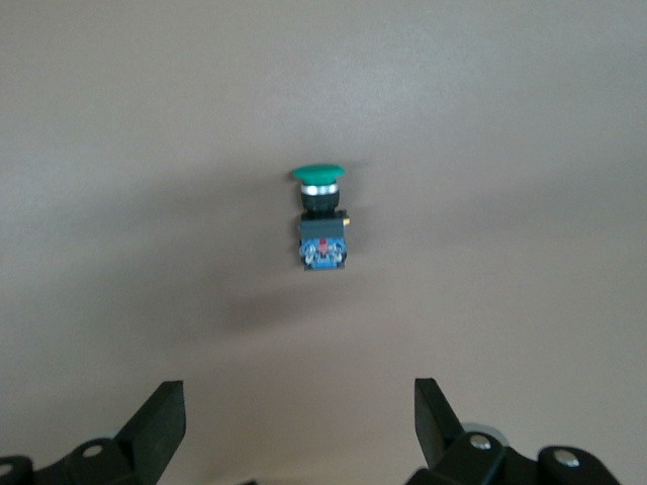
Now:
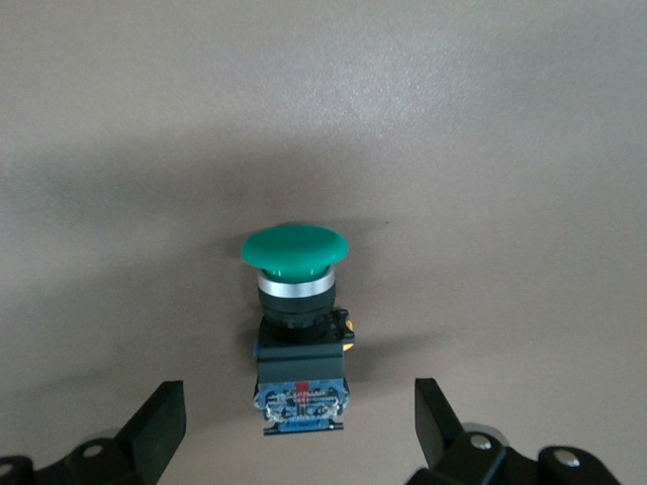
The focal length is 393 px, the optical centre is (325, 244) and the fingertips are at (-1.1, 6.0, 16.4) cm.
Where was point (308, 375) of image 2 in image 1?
[326, 235]
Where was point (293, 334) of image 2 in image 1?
[317, 214]
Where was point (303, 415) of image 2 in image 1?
[324, 259]
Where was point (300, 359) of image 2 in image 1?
[322, 227]
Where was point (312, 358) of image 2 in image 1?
[328, 226]
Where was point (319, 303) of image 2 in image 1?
[331, 198]
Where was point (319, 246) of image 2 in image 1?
[330, 169]
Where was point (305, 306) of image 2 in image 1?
[324, 199]
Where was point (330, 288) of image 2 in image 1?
[336, 191]
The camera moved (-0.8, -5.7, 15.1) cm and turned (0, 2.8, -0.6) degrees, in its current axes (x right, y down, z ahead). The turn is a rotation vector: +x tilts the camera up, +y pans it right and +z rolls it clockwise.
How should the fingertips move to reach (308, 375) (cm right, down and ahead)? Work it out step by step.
In image 1: (326, 235)
Lens distortion: small
Corrected for the turn = (326, 235) rotated by (0, -2.8, 0.6) degrees = (307, 235)
Parallax in y = 235 − 375 = -140 px
Pixels from centre = 235 − 244 = -9 px
Depth = (focal length × move down − pixels from centre × move ahead) / parallax = (393 × (-5.7) − (-9) × 15.1) / (-140) = (-2240.1 − (-135.9)) / (-140) = -2104.2 / (-140) = 15.0 cm
Right of the camera = (x − centre x) × depth / focal length = (308 − 325) × 15.0 / 393 = -0.6 cm
Down from the camera = (y − centre y) × depth / focal length = (375 − 244) × 15.0 / 393 = 5.0 cm
From the fingertips = (right, down, depth) − fingertips = (-0.6, 5.0, 15.0) − (-1.1, 6.0, 16.4) = (0.5, -1.0, -1.4) cm
Is that point where the fingertips would close? maybe
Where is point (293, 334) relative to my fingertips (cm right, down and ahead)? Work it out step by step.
In image 1: (317, 214)
Lens distortion: small
Corrected for the turn = (317, 214) rotated by (0, -2.8, 0.6) degrees = (298, 214)
Parallax in y = 214 − 334 = -120 px
Pixels from centre = 214 − 244 = -30 px
Depth = (focal length × move down − pixels from centre × move ahead) / parallax = (393 × (-5.7) − (-30) × 15.1) / (-120) = (-2240.1 − (-453)) / (-120) = -1787.1 / (-120) = 14.9 cm
Right of the camera = (x − centre x) × depth / focal length = (293 − 325) × 14.9 / 393 = -1.2 cm
Down from the camera = (y − centre y) × depth / focal length = (334 − 244) × 14.9 / 393 = 3.4 cm
From the fingertips = (right, down, depth) − fingertips = (-1.2, 3.4, 14.9) − (-1.1, 6.0, 16.4) = (-0.1, -2.6, -1.5) cm
Is that point where the fingertips would close? no
